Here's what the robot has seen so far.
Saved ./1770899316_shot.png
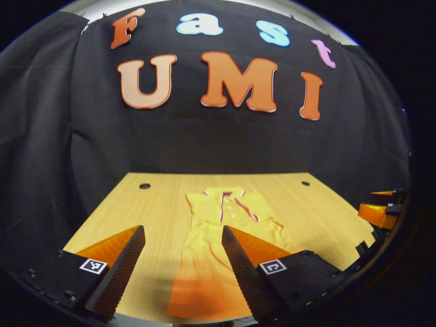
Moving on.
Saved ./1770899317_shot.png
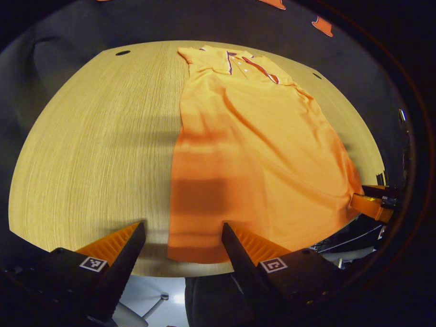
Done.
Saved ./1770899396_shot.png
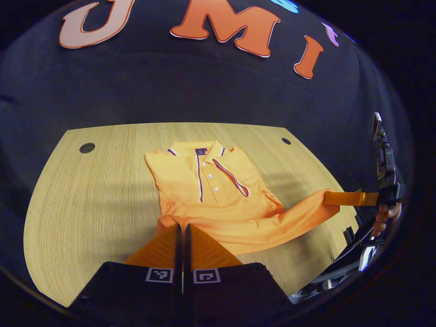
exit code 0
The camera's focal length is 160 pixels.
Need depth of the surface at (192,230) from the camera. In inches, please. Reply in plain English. 5.1 in, roughly.
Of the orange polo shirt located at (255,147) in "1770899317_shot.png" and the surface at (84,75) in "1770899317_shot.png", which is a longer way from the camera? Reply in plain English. I think the surface at (84,75) in "1770899317_shot.png".
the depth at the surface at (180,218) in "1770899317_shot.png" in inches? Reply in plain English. I'd estimate 5.6 in.
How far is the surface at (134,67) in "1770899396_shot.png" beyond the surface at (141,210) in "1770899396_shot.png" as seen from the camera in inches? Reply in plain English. 2.1 in farther.
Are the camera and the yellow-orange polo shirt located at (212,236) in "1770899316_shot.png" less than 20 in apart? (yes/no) yes
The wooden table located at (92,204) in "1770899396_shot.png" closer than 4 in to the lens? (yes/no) no
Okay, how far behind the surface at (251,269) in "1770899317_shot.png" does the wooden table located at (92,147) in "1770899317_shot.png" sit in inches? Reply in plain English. By about 3.1 in.
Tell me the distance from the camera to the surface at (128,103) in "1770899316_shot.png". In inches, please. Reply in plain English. Roughly 23.4 in from the viewpoint.
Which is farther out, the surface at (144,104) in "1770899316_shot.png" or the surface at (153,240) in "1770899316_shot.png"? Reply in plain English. The surface at (144,104) in "1770899316_shot.png" lies farther out.
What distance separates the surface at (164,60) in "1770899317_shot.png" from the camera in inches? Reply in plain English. Looks like 12.0 in.
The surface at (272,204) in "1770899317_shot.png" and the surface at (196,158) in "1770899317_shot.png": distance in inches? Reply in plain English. Around 4.3 in.
